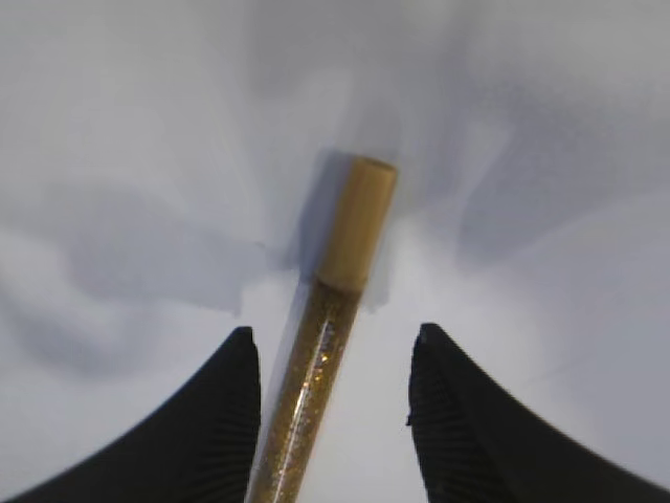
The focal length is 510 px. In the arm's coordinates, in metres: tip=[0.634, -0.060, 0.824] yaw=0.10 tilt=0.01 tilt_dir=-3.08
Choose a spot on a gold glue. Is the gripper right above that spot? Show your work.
Gold glue: pixel (326, 357)
Going straight down, the gripper lands at: (331, 302)
Error right in the picture ≈ -0.002 m
Error up in the picture ≈ -0.017 m
Picture right, in the arm's axes = (cos(yaw), sin(yaw)) = (cos(0.10), sin(0.10)) = (0.995, 0.100)
Picture up, in the arm's axes = (-sin(yaw), cos(yaw)) = (-0.100, 0.995)
Move = error right × picture right + error up × picture up = -0.002 × (0.995, 0.100) + (-0.017) × (-0.100, 0.995) = (0.000, -0.017) m
Goal = tip + move = (0.634, -0.060) + (0.000, -0.017) = (0.634, -0.077) m
Distance to move = √(0.000² + (-0.017)²) = 0.017 m
Lined up (within 0.02 m)? 0.017 < 0.02, so yes
